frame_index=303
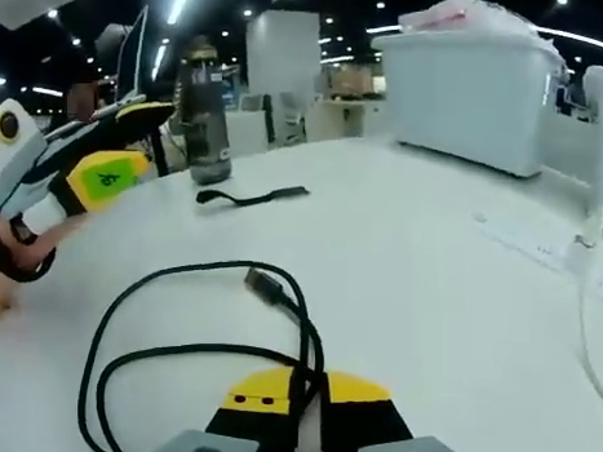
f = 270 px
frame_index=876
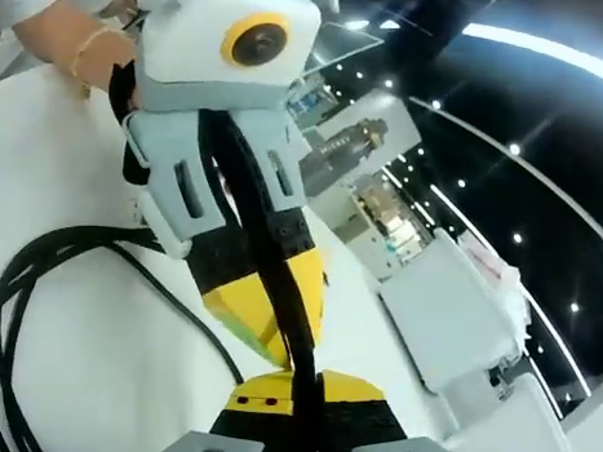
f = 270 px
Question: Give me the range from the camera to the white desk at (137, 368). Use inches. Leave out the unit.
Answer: 4.1

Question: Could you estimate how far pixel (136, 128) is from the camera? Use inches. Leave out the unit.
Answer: 3.9

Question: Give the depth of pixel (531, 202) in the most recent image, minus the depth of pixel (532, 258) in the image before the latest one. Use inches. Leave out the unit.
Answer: 102.8

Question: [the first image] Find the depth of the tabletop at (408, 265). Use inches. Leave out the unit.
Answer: 8.0

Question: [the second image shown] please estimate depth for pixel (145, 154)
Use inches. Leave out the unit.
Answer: 3.9

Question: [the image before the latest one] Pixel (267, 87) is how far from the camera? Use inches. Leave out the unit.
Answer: 167.6

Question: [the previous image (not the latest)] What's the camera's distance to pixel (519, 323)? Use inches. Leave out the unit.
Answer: 5.2

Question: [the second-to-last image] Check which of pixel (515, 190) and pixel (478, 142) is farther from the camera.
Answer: pixel (478, 142)

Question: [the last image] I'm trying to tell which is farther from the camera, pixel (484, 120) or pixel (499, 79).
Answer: pixel (484, 120)

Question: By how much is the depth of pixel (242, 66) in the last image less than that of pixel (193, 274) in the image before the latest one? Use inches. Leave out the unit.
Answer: 4.4

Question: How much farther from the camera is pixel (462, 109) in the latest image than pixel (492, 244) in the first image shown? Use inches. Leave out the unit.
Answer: 118.2

